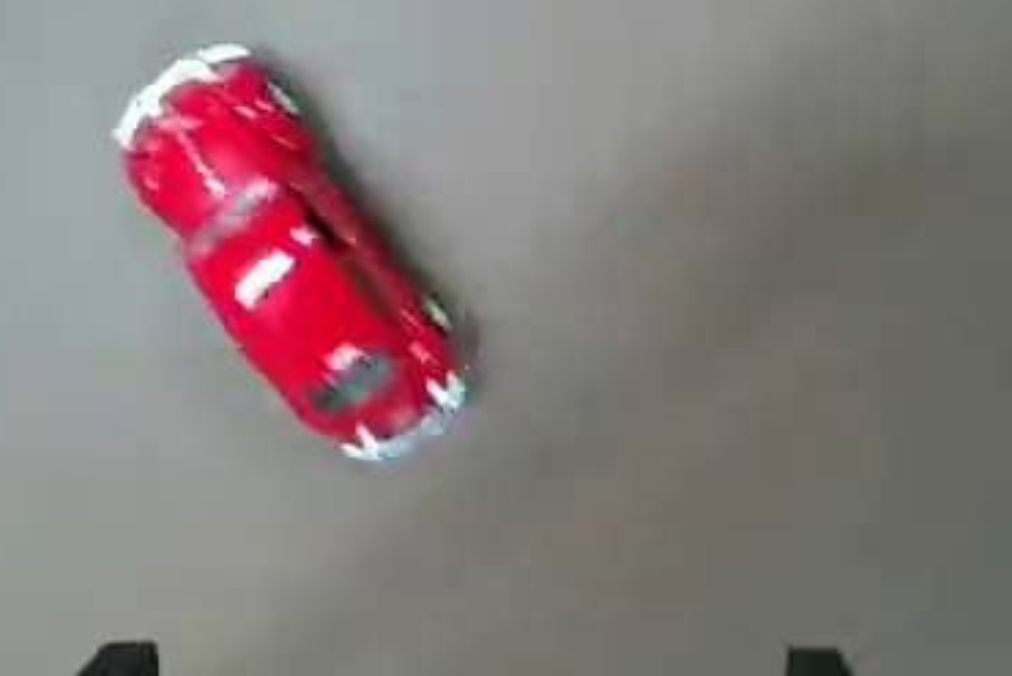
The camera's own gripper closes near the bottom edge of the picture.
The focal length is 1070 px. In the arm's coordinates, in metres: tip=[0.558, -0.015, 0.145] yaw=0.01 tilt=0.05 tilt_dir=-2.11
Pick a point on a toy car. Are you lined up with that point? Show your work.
Toy car: at (294, 264)
Where the gripper would land: (527, 415)
Error right in the image ≈ -0.057 m
Error up in the image ≈ 0.046 m
Image right, in the arm's axes = (cos(yaw), sin(yaw)) = (cos(0.01), sin(0.01)) = (1.000, 0.010)
Image up, in the arm's axes = (-sin(yaw), cos(yaw)) = (-0.010, 1.000)
Move = error right × image right + error up × image up = -0.057 × (1.000, 0.010) + 0.046 × (-0.010, 1.000) = (-0.057, 0.045) m
Goal = tip + move = (0.558, -0.015) + (-0.057, 0.045) = (0.501, 0.030) m
Distance to move = √((-0.057)² + 0.045²) = 0.073 m
Lined up (within 0.02 m)? 0.073 ≥ 0.02, so no
